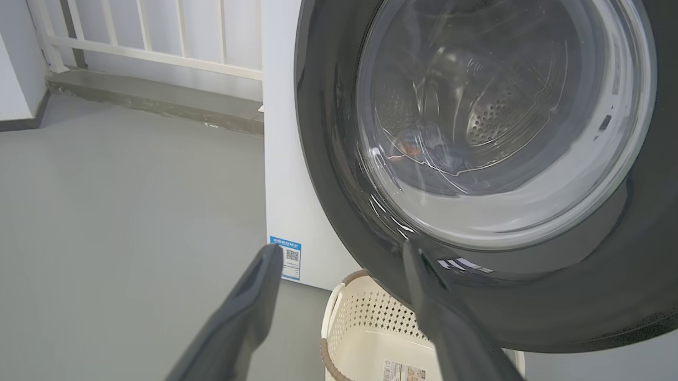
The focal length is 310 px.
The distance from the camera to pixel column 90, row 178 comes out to 34.3 in.
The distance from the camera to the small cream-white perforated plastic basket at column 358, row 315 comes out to 22.1 in.
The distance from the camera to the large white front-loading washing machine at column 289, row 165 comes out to 19.4 in.
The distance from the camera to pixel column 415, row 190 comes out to 18.0 in.
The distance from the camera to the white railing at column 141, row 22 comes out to 45.5 in.
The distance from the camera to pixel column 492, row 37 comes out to 14.5 in.
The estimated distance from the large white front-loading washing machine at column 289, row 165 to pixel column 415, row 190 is 8.0 in.
